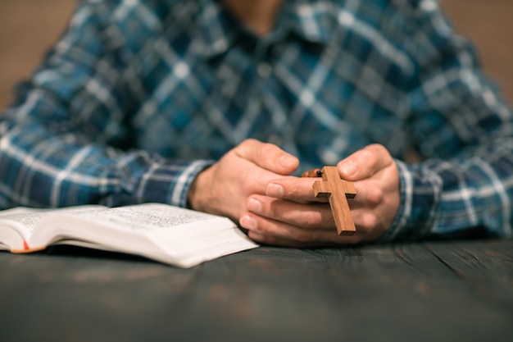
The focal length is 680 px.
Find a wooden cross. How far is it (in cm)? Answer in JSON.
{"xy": [335, 197], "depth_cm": 61.9}
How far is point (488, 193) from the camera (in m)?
0.82
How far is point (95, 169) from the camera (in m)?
0.81
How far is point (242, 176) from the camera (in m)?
0.69
